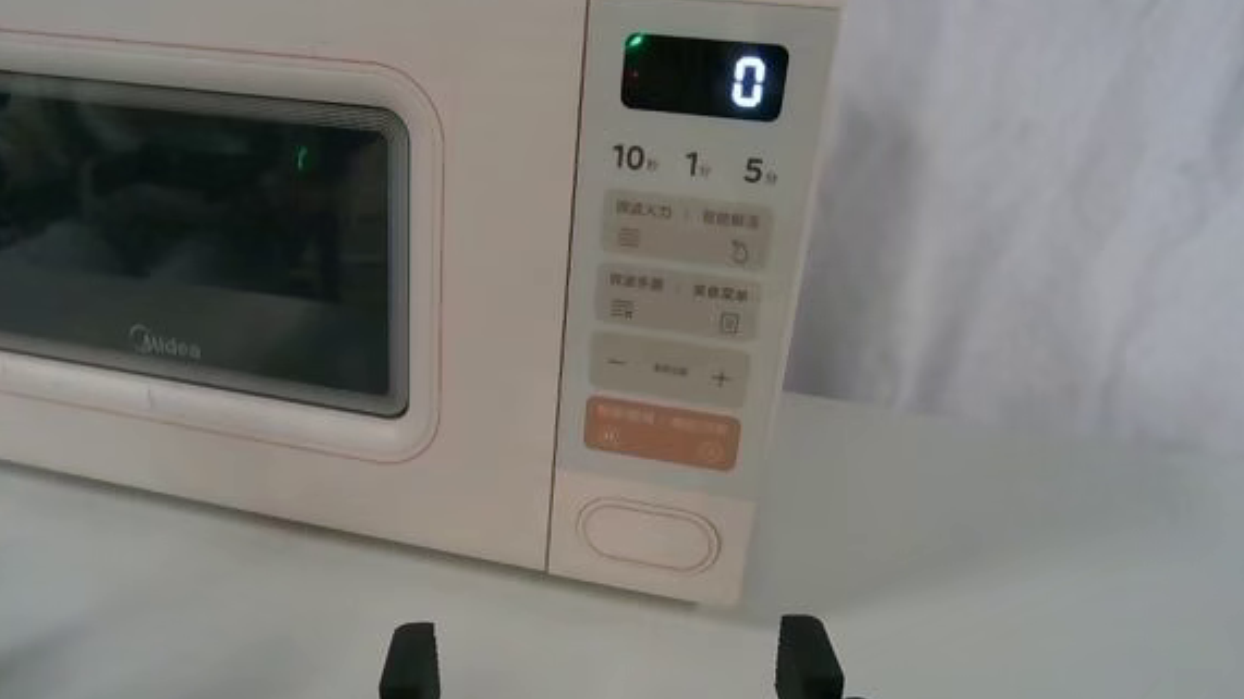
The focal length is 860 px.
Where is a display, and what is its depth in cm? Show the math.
Pixel: (672, 72)
Endpoints: (625, 69), (783, 84)
Apparent span = √((783 − 625)² + (84 − 69)²) = 159 px
Real span ≈ 5.1 cm
Distance from the camera = focal length × real span ÷ apparent span = 860 × 5.1 ÷ 159 = 27.6 cm
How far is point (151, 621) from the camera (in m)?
0.337
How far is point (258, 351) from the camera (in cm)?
36.3
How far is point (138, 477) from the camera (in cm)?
39.8
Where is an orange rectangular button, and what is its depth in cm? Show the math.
Pixel: (659, 432)
Endpoints: (586, 420), (737, 445)
Apparent span = √((737 − 586)² + (445 − 420)²) = 153 px
Real span ≈ 5.8 cm
Distance from the camera = focal length × real span ÷ apparent span = 860 × 5.8 ÷ 153 = 32.6 cm
